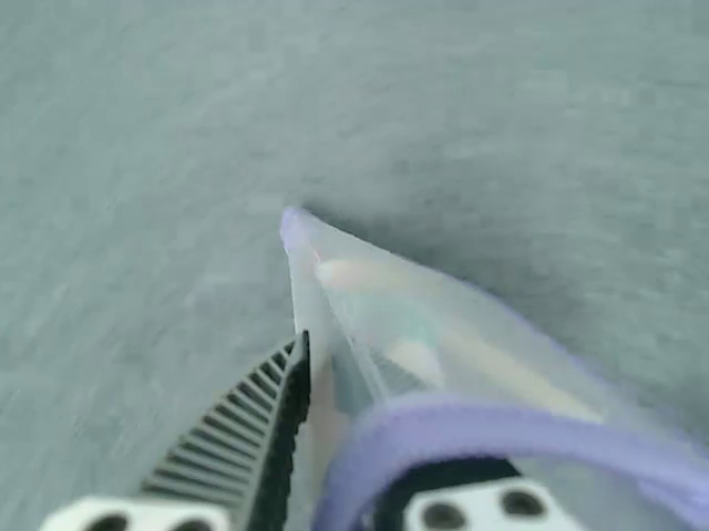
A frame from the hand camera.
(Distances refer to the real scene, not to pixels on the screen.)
Prompt: Checking: how far is the spot at (215, 351) from the spot at (470, 226)? Use a full sentence.
Response: The spot at (215, 351) and the spot at (470, 226) sit about 17.4cm from each other.

Prompt: From where this photo was taken, how far away is the spot at (615, 298)? Use a full sentence.
Response: The spot at (615, 298) is at a depth of 31.7cm.

Prompt: From the camera, how far is the spot at (592, 196)? Use a full sentence.
Response: From where the picture was taken, the spot at (592, 196) is about 33.8cm away.

Prompt: how far is it the spot at (440, 271) to the spot at (615, 298)
Use a full sentence.
Response: Between the spot at (440, 271) and the spot at (615, 298), the distance is 11.3cm.

Prompt: Ranking the spot at (131, 362) and the spot at (470, 226) by distance from the camera, which comes out farther? Use a full sentence.
Response: Of the spot at (131, 362) and the spot at (470, 226), the more remote from the camera is the spot at (470, 226).

Prompt: Looking at this photo, what's the depth of the spot at (215, 351)? Use a full sentence.
Response: Judging by eye, the spot at (215, 351) is 28.1cm from the camera.

Prompt: Checking: how far is the spot at (592, 196) from the spot at (131, 362)? Use a full sentence.
Response: The spot at (592, 196) and the spot at (131, 362) are 30.6cm apart.

